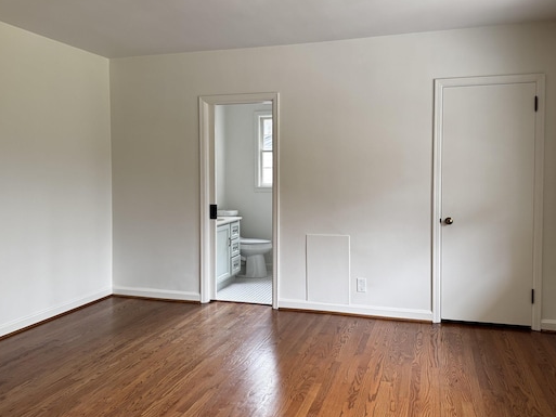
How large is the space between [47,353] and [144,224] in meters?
1.71

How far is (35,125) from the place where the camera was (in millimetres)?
3848

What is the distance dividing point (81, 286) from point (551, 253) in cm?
424

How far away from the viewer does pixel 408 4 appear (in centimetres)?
320

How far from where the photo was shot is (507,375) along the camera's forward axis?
9.69 ft

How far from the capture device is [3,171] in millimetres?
3569

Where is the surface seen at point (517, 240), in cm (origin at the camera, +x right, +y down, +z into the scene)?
(197, 26, 376)

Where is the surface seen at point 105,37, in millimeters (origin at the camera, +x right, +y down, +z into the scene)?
(-1519, -1510, 3919)

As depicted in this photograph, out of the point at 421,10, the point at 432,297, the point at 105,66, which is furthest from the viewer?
the point at 105,66

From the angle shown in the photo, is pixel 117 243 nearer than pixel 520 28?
No

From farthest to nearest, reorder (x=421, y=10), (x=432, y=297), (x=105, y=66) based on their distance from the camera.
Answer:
(x=105, y=66) → (x=432, y=297) → (x=421, y=10)

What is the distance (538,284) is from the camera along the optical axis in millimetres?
3726

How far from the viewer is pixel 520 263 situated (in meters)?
3.77

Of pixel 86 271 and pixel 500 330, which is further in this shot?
pixel 86 271

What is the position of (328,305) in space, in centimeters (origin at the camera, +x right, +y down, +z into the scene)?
(47, 90, 425)

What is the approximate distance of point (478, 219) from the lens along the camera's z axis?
3821mm

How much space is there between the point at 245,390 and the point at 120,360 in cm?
102

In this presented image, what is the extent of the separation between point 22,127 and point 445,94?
141 inches

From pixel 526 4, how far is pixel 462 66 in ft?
2.20

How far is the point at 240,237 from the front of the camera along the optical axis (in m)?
6.26

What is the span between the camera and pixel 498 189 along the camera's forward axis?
12.4 ft

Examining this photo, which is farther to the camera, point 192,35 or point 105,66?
point 105,66

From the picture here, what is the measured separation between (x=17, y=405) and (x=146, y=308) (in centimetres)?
190
